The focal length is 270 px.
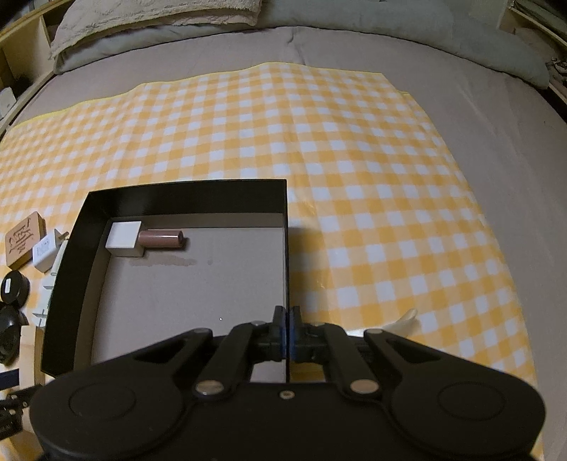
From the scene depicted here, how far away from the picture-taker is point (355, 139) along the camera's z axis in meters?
0.33

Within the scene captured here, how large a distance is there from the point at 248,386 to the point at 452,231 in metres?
0.29

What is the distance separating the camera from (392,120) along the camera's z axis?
1.174 ft

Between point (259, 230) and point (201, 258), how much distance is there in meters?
0.06

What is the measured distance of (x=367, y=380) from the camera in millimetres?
63

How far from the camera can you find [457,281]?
235 millimetres

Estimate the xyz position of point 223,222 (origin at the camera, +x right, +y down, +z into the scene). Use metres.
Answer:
(-0.062, -0.022, 0.248)

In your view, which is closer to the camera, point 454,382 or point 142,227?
point 454,382

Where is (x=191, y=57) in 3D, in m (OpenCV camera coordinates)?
(-0.225, -0.438, 0.473)

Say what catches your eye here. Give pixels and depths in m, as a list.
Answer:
- white cube (124, 238): 0.224 m
- brown tube (161, 238): 0.228 m

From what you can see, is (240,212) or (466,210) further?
(466,210)

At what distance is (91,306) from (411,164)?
0.41 meters

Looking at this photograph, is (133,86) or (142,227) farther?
(133,86)

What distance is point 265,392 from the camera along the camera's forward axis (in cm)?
5.9

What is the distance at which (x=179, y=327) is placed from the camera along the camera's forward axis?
0.675 ft

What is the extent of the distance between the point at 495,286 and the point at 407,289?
0.416ft

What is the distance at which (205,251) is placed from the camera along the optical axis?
0.24 meters

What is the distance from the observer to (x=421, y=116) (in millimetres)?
375
